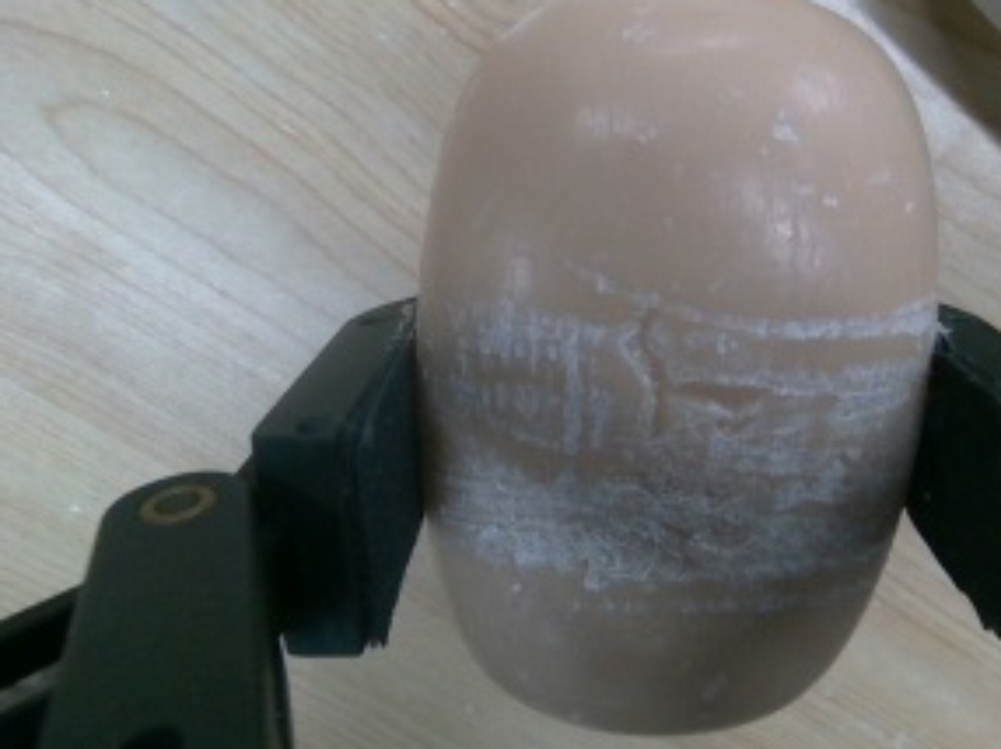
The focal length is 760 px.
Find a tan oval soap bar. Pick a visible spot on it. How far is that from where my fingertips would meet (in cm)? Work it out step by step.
Where the fingertips would meet: pixel (674, 372), depth ≈ 11.2 cm
Tan oval soap bar: pixel (673, 341), depth ≈ 6.9 cm
Forward = object depth - fingertip depth = 6.9 - 11.2 = -4.3 cm
Right of the fingertips ≈ -0.3 cm
Down from the fingertips ≈ -0.5 cm
Total distance = sqrt(forward^2 + right^2 + down^2) = sqrt((-4.3)^2 + (-0.3)^2 + (-0.5)^2) = 4.3 cm
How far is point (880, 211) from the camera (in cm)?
7.2
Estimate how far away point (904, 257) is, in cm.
7.5
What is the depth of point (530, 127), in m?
0.07
